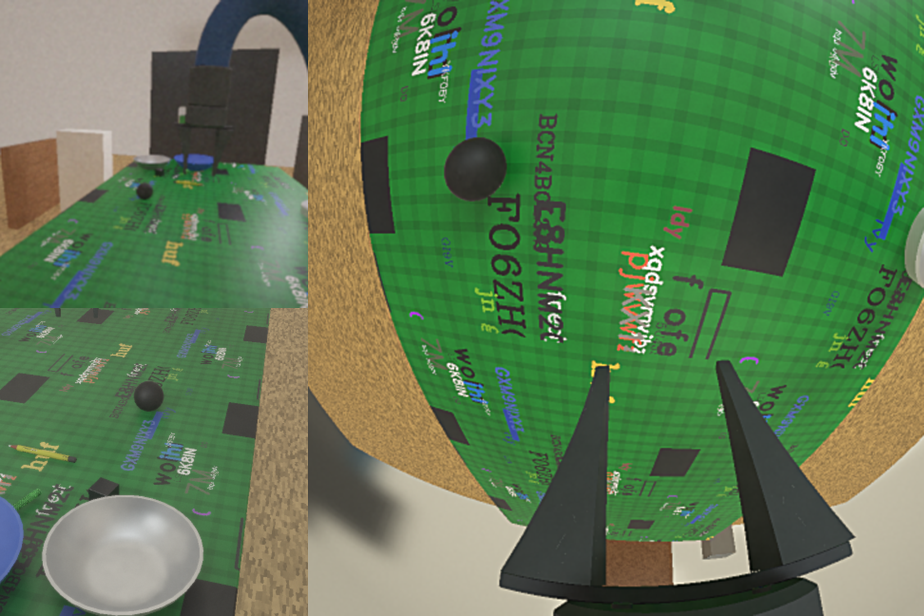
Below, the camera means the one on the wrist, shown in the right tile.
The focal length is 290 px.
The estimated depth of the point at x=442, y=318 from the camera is 25.5 centimetres.
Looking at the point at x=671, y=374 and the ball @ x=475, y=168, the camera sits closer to the ball @ x=475, y=168.
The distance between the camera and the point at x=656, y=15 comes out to 11.5 centimetres.
